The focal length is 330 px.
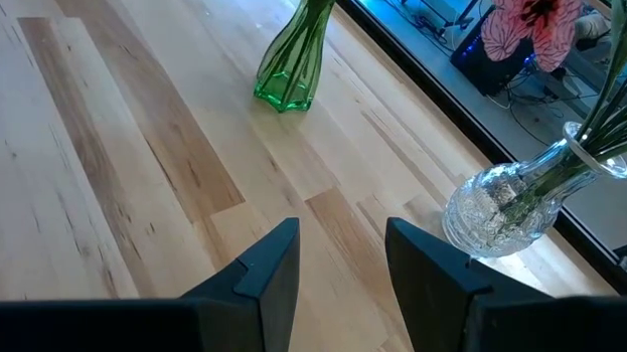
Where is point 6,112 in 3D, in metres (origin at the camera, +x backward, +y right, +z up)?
(-0.220, -0.206, 0.043)

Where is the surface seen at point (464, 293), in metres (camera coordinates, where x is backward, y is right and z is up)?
(-0.060, 0.028, -0.022)

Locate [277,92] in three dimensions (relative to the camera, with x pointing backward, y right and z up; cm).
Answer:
(-31.0, -3.4, 7.9)

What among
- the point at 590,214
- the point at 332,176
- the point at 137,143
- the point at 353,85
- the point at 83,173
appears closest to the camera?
the point at 83,173

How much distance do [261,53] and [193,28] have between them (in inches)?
2.93

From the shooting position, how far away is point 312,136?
318 millimetres

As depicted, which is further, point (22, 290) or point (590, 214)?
point (590, 214)

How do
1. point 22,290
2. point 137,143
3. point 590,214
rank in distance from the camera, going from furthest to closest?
point 590,214
point 137,143
point 22,290

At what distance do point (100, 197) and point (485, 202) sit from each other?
11.14 inches

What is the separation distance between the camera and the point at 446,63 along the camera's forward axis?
2.705 metres

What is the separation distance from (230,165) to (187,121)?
0.055 metres

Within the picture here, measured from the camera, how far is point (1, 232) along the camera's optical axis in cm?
18.0

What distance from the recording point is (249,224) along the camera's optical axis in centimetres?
23.8

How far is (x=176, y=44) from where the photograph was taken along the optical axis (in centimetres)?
32.4

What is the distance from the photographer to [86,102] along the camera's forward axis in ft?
0.812

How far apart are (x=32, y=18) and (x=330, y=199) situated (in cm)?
29.3

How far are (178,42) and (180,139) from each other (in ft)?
0.418

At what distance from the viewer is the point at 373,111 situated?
0.384 metres

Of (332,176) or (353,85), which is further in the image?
(353,85)

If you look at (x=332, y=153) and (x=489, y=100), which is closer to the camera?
(x=332, y=153)

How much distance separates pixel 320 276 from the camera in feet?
0.770

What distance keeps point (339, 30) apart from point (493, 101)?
2602 mm

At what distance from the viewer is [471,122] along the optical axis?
422 millimetres
